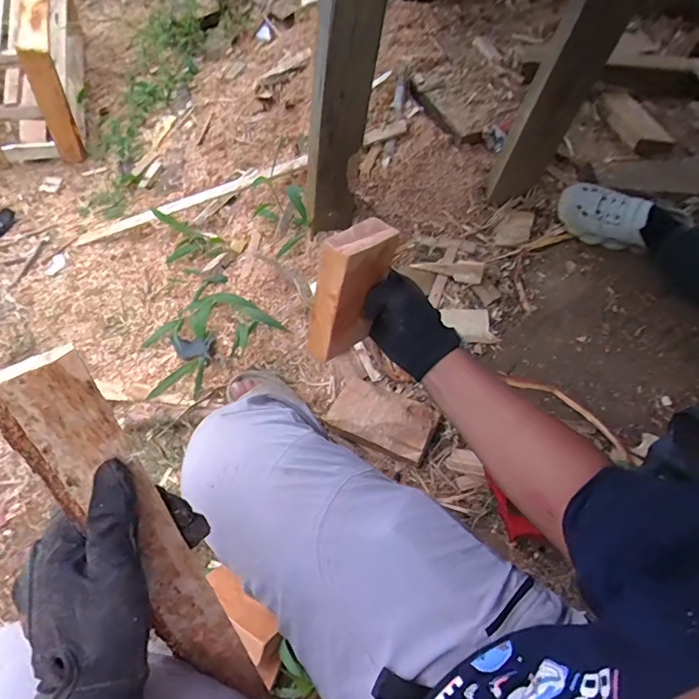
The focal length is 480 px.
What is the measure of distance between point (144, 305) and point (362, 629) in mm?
1079

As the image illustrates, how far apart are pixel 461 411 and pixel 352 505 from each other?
6.87 inches

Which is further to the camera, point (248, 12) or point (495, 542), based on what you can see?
point (248, 12)

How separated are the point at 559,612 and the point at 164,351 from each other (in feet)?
3.283

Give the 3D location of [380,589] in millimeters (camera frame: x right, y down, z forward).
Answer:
(28, 214, 428)

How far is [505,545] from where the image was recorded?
78.9 cm

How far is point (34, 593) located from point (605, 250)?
3.691 ft

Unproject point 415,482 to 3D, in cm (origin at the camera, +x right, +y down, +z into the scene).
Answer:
(12.4, 25.0, 90.0)

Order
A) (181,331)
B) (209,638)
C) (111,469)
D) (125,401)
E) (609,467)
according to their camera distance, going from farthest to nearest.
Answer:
(181,331) → (125,401) → (609,467) → (209,638) → (111,469)

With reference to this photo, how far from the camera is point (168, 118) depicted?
5.889 feet

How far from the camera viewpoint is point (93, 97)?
200.4cm

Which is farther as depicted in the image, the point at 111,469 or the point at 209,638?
the point at 209,638

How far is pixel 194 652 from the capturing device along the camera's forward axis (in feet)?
1.404

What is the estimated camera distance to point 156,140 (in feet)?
5.644

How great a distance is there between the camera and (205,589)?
1.301 feet

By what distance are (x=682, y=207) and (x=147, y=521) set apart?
1189 mm

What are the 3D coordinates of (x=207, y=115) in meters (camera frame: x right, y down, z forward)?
(-0.507, -0.835, 1.710)

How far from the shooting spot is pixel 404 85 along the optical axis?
124.0cm

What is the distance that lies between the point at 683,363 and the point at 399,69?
0.958 m

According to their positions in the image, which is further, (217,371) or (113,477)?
(217,371)

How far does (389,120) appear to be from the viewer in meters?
1.212

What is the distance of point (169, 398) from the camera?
1.065 meters

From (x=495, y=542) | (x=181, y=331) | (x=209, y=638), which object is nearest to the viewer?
(x=209, y=638)
